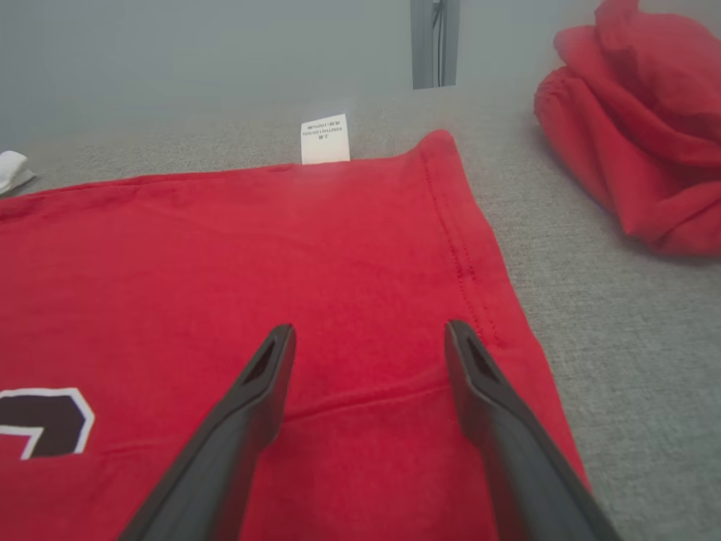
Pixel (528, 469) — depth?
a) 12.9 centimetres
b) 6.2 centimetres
b) 6.2 centimetres
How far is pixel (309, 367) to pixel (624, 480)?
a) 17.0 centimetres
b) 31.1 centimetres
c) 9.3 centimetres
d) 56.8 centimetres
c) 9.3 centimetres
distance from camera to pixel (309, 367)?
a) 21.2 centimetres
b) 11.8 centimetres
b) 11.8 centimetres
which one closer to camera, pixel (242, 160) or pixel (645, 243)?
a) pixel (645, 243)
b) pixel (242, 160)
a) pixel (645, 243)
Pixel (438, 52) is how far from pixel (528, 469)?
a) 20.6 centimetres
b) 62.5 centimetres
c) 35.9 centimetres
b) 62.5 centimetres
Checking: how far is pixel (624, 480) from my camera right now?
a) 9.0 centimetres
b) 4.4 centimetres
a) 9.0 centimetres
